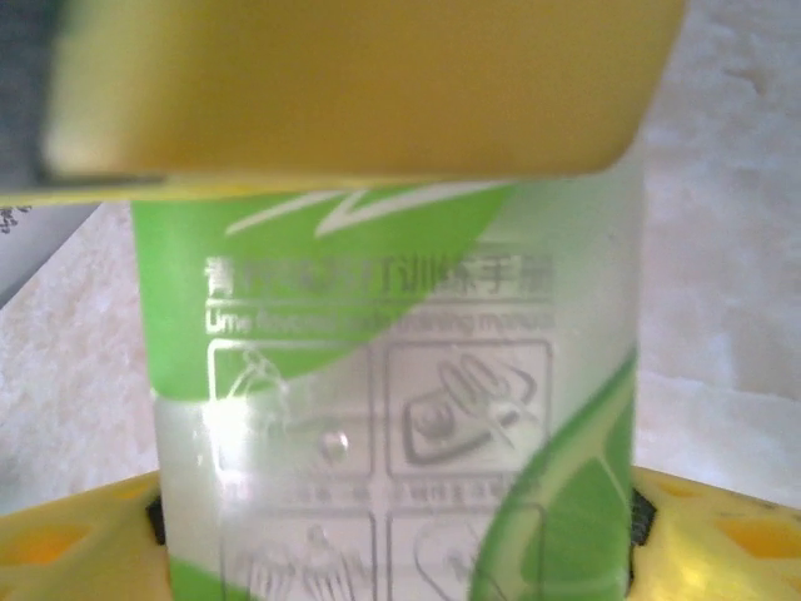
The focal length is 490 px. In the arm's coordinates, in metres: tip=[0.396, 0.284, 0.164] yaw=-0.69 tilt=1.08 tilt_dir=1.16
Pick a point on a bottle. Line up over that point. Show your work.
Bottle: pixel (388, 413)
Going straight down, the gripper lands at: (404, 491)
Error right in the image ≈ 0.014 m, ignoring height (the point only appears left of the landing spot because of the viewpoint)
Error up in the image ≈ 0.004 m
Image right, in the arm's axes = (cos(yaw), sin(yaw)) = (cos(-0.69), sin(-0.69)) = (0.771, -0.637)
Image up, in the arm's axes = (-sin(yaw), cos(yaw)) = (0.637, 0.771)
Move = error right × image right + error up × image up = 0.014 × (0.771, -0.637) + 0.004 × (0.637, 0.771) = (0.013, -0.006) m
New position = tip + move = (0.396, 0.284) + (0.013, -0.006) = (0.409, 0.278) m
Distance to move = √(0.013² + (-0.006)²) = 0.014 m
Already lined up (within 0.02 m)? 0.014 < 0.02, so yes
